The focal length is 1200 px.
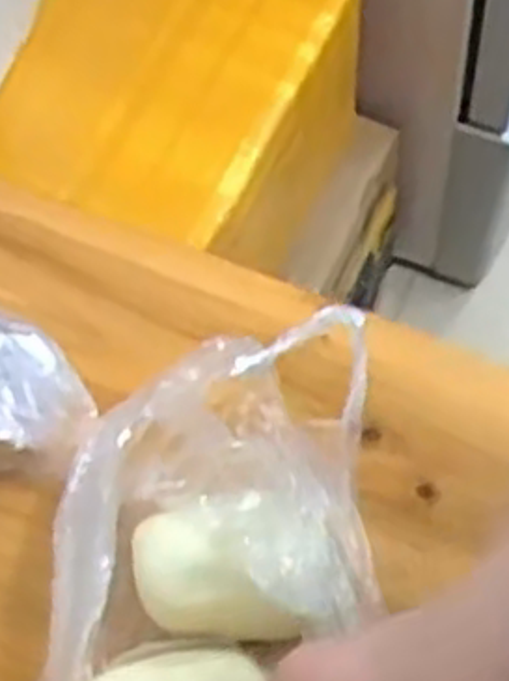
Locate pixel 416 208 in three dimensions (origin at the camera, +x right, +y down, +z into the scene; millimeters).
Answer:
(190, -152, 1421)

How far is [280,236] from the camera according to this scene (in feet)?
3.95

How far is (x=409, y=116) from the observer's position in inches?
51.76

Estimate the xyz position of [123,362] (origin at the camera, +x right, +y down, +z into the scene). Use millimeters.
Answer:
(-74, 13, 687)

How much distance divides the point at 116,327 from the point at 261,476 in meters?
0.15

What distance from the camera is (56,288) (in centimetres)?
69.5

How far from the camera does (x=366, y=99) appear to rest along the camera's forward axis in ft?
4.15

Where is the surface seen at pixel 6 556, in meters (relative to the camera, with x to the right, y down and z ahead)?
(-0.132, 0.115, 0.638)

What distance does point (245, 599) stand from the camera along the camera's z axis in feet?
1.90

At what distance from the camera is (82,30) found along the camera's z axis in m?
0.94

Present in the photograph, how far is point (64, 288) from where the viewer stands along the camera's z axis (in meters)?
0.69

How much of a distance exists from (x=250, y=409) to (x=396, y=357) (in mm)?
97

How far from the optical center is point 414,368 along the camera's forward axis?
25.87 inches

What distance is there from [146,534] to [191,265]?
0.17 metres

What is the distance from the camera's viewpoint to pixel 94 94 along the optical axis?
0.94 m

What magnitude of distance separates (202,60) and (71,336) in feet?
1.12

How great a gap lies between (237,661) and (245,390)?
5.33 inches

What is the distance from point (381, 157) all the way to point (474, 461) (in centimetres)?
58.2
